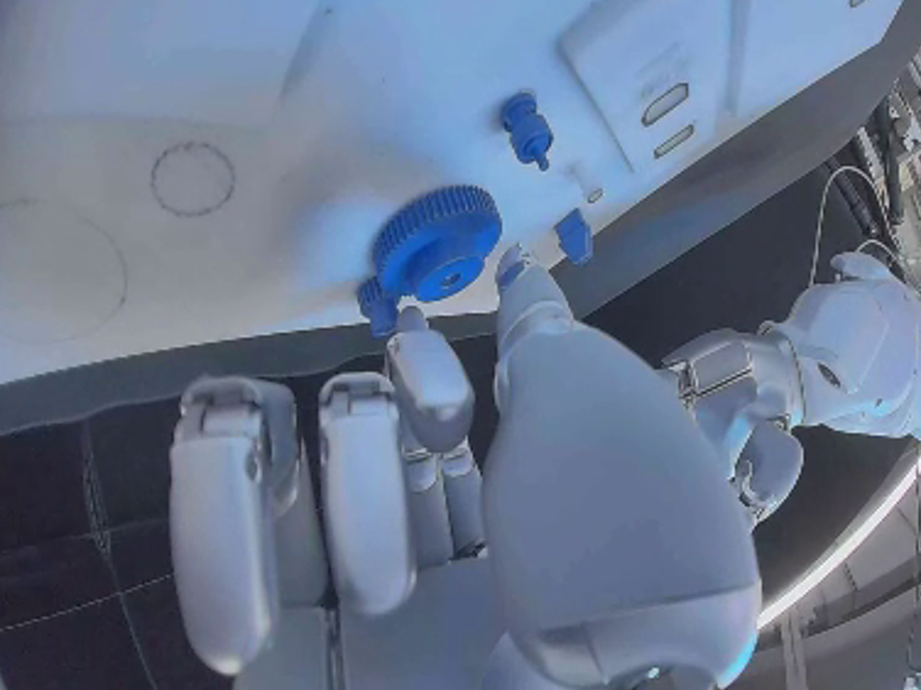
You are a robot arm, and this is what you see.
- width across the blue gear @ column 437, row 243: 2.2 inches
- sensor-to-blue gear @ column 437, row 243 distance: 5.1 inches
